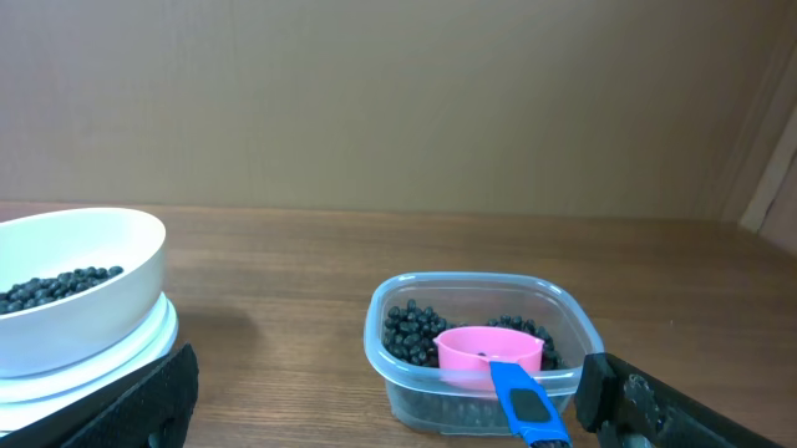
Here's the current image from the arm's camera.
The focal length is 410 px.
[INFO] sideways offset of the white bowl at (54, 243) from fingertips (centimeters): left by 30.7
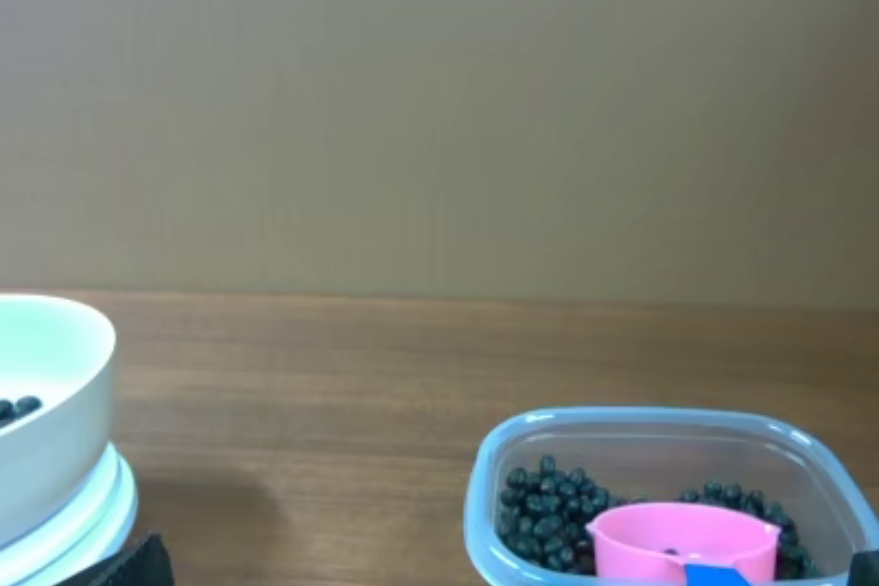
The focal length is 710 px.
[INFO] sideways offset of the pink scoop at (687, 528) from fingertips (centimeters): right by 7.5
